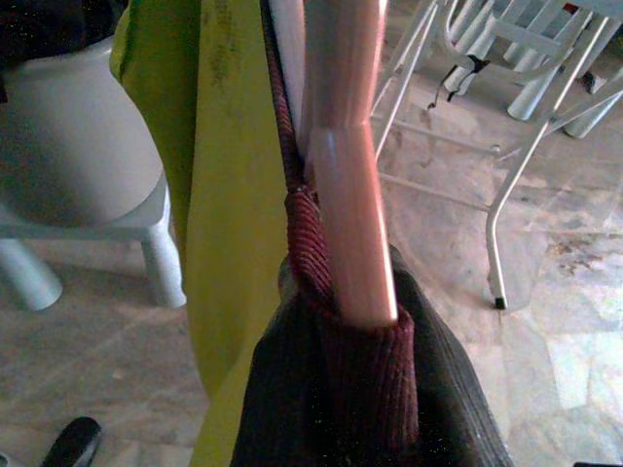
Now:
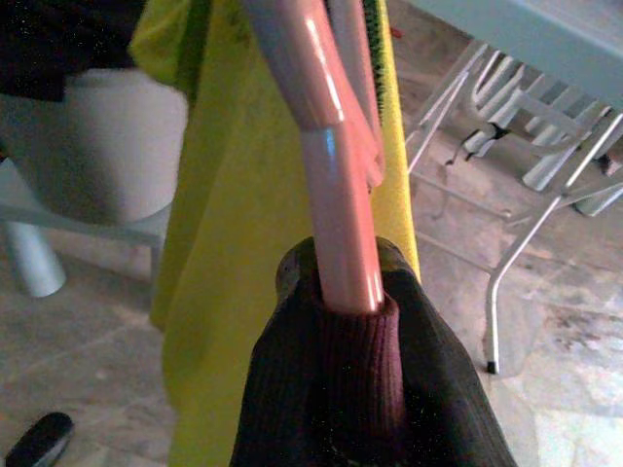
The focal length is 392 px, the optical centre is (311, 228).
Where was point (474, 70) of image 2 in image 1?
[443, 2]
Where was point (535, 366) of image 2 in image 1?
[542, 295]
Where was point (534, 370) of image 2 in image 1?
[542, 299]
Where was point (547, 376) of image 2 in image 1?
[555, 302]
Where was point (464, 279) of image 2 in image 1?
[463, 222]
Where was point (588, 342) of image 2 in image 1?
[591, 264]
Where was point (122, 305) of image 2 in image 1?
[124, 303]
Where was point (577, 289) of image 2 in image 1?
[575, 213]
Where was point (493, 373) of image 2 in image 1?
[502, 308]
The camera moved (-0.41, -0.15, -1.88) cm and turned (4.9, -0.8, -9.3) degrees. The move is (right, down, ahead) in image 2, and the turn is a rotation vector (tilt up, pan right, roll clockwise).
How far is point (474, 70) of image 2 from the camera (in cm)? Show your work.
Match in image 1: (443, 2)
Lens distortion: small
Corrected for the turn = (443, 2) rotated by (-4.9, 0.8, 9.3) degrees = (474, 67)
Shift in y = 67 - 70 = -3 px, too small to triangulate
Depth ≈ 83.8 cm
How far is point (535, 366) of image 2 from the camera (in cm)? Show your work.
Match in image 1: (542, 295)
Lens distortion: small
Corrected for the turn = (542, 295) rotated by (-4.9, 0.8, 9.3) degrees = (538, 369)
Shift in x = 538 - 535 = 3 px, too small to triangulate
Depth ≈ 102.2 cm
